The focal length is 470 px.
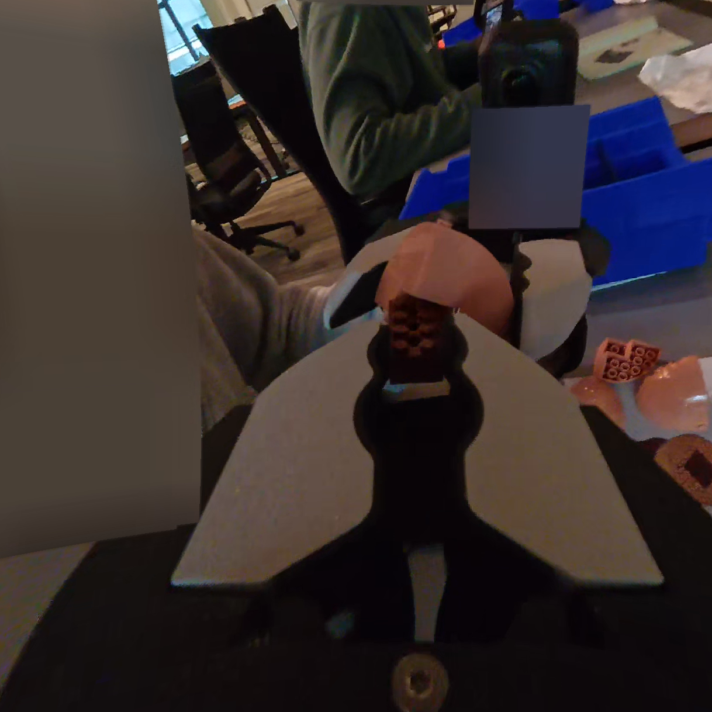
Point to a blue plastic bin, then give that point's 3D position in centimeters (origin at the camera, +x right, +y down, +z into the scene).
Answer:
(652, 199), at (24.5, -13.0, 35.8)

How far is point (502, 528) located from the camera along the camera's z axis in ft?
0.219

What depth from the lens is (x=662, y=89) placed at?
602 mm

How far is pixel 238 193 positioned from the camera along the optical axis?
8.726 ft

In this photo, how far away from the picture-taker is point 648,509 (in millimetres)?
66

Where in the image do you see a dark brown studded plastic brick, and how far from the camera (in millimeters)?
(416, 339), 134 millimeters

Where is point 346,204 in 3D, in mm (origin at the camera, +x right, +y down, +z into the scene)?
(-12, -338, 1069)

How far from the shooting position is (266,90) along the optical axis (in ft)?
3.207

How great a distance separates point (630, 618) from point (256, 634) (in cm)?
4.8

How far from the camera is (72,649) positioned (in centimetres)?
6.1

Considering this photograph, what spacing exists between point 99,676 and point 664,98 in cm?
82.5

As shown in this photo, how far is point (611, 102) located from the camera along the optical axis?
0.695 m

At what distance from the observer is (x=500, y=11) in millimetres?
1100

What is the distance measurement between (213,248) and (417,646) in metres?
0.405

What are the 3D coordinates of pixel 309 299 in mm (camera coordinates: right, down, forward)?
(-40, -54, 456)

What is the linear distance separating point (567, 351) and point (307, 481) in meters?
0.151
